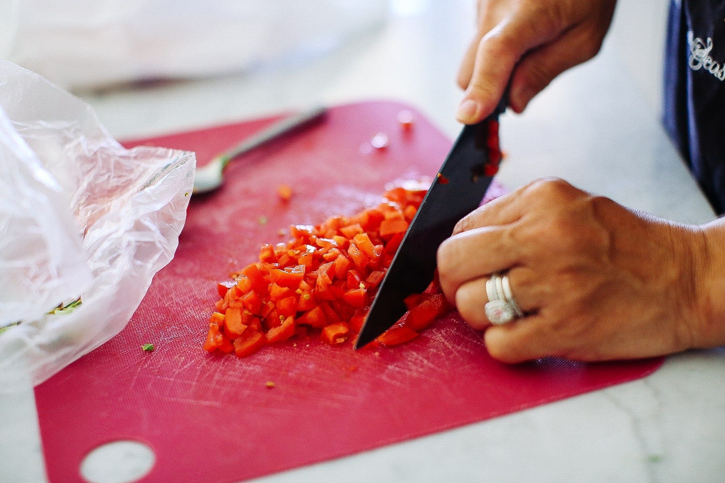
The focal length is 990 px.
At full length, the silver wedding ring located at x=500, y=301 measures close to 2.2cm.
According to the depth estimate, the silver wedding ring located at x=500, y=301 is 44.0cm from the camera.
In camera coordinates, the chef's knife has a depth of 49.9cm.
